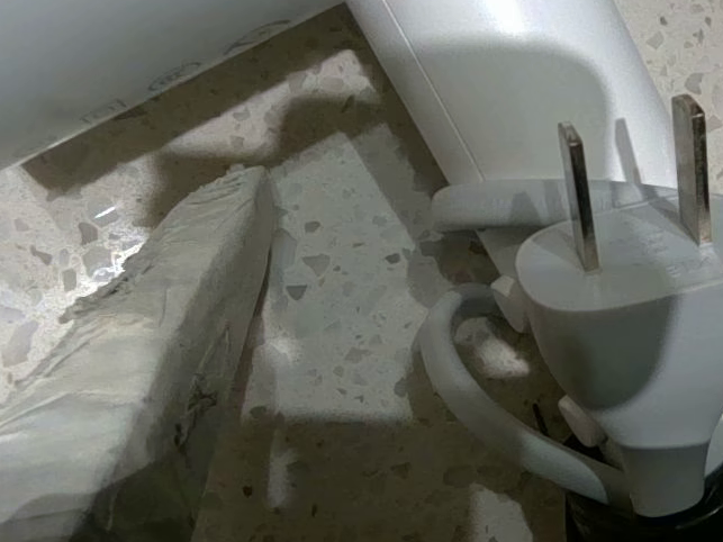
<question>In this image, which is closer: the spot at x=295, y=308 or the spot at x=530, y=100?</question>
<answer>The spot at x=530, y=100.</answer>
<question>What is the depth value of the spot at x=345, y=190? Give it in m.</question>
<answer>Around 0.159 metres.</answer>
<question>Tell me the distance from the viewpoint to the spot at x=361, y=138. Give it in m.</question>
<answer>Around 0.158 metres.</answer>
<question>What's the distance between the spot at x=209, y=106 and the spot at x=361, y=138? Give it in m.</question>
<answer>Around 0.031 metres.</answer>
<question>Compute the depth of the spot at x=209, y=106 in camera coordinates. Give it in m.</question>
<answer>Around 0.154 metres.</answer>
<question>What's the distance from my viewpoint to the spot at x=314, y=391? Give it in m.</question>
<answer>Around 0.160 metres.</answer>
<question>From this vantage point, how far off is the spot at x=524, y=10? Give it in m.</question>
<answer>Around 0.110 metres.</answer>
